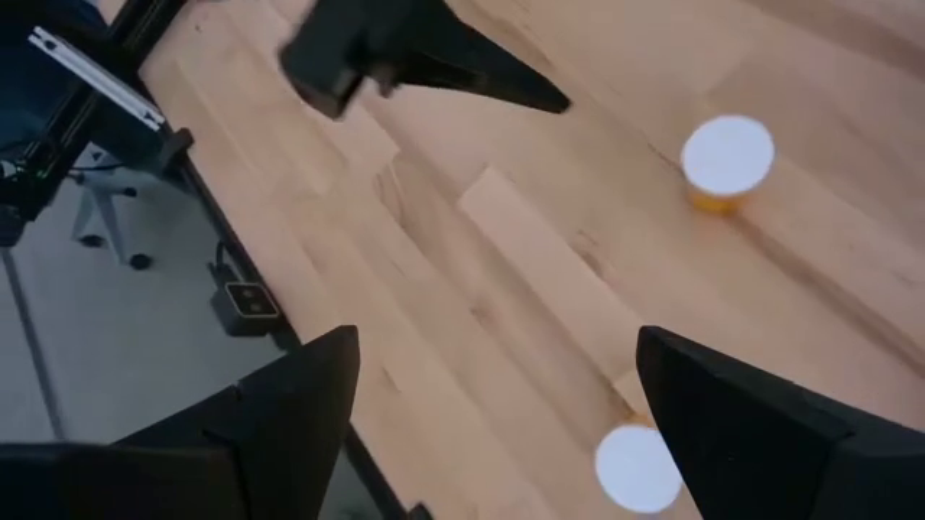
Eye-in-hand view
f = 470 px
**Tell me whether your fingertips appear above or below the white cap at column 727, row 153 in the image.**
below

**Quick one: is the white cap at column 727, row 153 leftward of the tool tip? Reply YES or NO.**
NO

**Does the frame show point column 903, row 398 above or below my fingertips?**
below

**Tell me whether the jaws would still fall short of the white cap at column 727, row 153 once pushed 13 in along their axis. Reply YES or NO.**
NO

